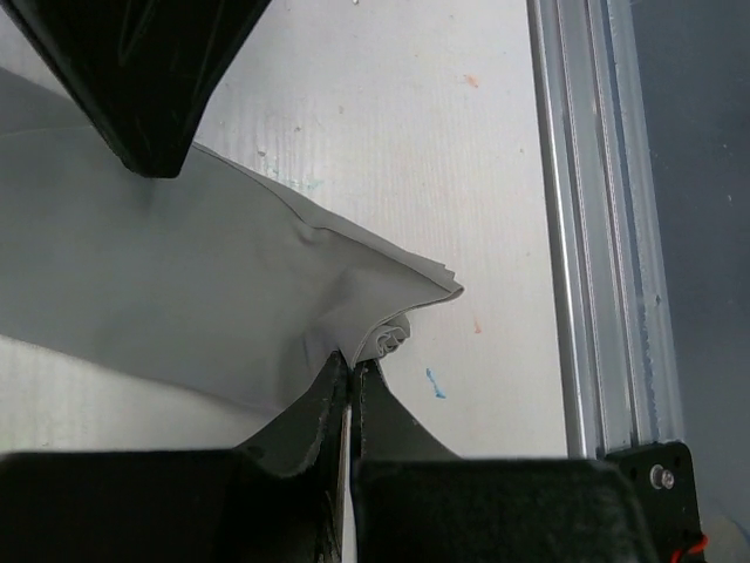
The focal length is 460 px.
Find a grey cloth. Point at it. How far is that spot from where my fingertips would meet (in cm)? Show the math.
Where the fingertips would meet: at (357, 361), depth ≈ 14.8 cm
Grey cloth: at (209, 280), depth ≈ 16.6 cm
Forward = object depth − fingertip depth = 16.6 − 14.8 = 1.8 cm
Right of the fingertips ≈ -5.5 cm
Down from the fingertips ≈ -2.6 cm
Total distance = √(forward² + right² + down²) = √(1.8² + (-5.5)² + (-2.6)²) = 6.3 cm
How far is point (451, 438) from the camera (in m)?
0.209
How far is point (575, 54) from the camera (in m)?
0.286
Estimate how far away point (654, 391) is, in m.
0.272
